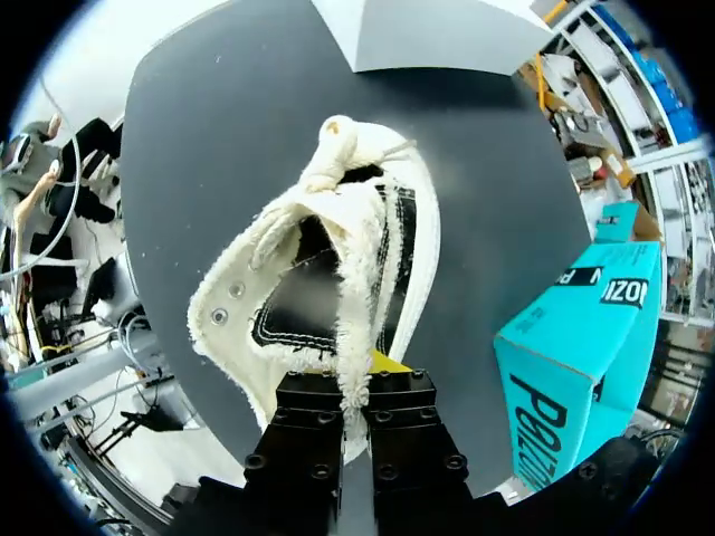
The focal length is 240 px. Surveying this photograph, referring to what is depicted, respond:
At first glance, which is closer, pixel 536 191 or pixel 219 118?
pixel 219 118

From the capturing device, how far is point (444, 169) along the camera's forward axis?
0.236 m

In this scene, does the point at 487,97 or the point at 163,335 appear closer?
the point at 163,335

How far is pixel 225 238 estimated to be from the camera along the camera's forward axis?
0.215m

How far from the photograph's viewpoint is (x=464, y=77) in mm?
237

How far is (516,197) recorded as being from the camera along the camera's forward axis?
24.7 cm

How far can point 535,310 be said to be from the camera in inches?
9.08

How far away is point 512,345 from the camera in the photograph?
209mm

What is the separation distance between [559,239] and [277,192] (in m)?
0.383

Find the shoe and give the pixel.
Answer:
(335, 290)

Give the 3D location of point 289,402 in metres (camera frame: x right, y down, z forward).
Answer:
(-0.027, 0.054, 0.079)

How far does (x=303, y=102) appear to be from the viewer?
0.219 metres

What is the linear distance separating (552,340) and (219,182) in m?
0.383

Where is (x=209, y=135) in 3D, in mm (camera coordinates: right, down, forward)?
(-179, -155, 208)

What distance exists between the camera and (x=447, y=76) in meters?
0.234

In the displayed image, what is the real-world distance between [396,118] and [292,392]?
27.1 cm

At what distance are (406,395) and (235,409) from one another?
0.251 meters
